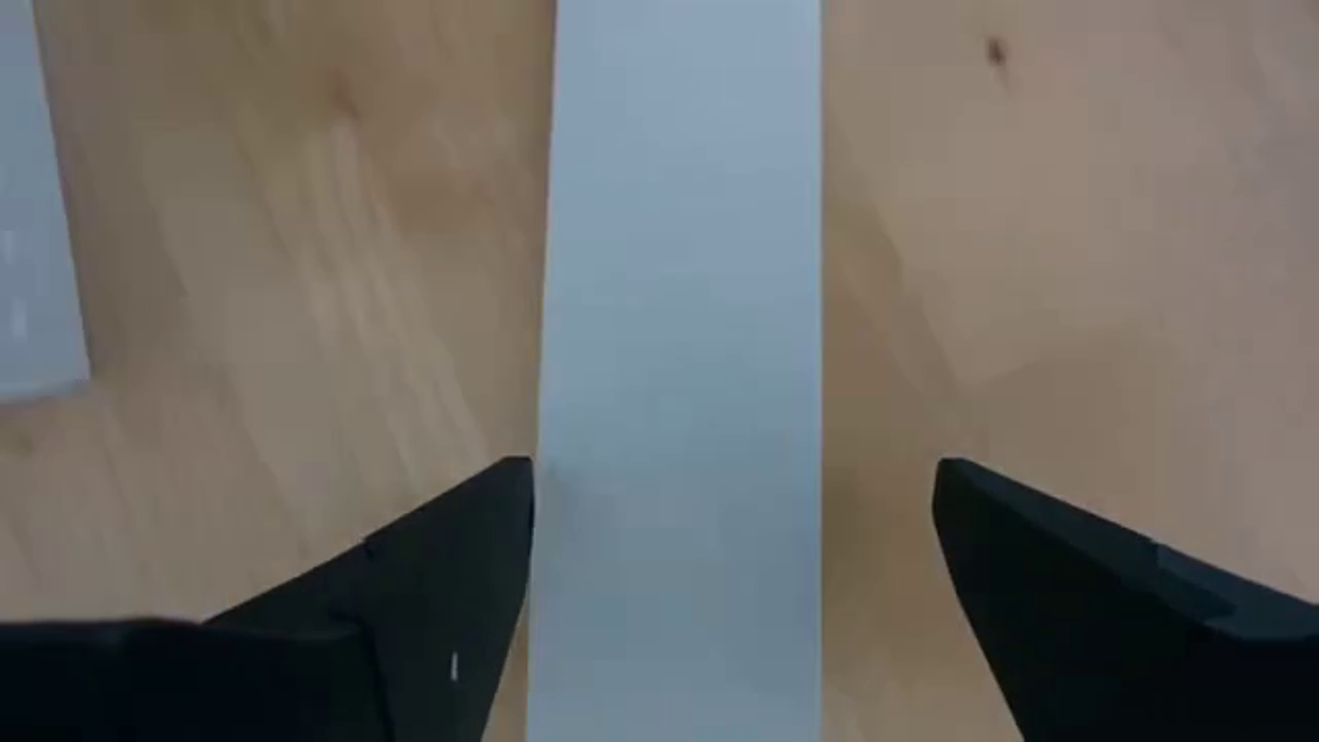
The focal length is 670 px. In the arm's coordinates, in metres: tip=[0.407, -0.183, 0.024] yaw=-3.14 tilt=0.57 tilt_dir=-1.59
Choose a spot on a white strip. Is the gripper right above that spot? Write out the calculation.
White strip: at (674, 563)
Going straight down, the gripper lands at: (718, 492)
Error right in the picture: about -0.009 m
Error up in the picture: about -0.014 m
Picture right, in the arm's axes = (cos(yaw), sin(yaw)) = (cos(-3.14), sin(-3.14)) = (-1.000, -0.002)
Picture up, in the arm's axes = (-sin(yaw), cos(yaw)) = (0.002, -1.000)
Move = error right * picture right + error up * picture up = -0.009 * (-1.000, -0.002) + (-0.014) * (0.002, -1.000) = (0.009, 0.014) m
Target = tip + move = (0.407, -0.183) + (0.009, 0.014) = (0.416, -0.169) m
Distance to move = sqrt(0.009^2 + 0.014^2) = 0.017 m
Lined up (within 0.02 m)? 0.017 < 0.02, so yes
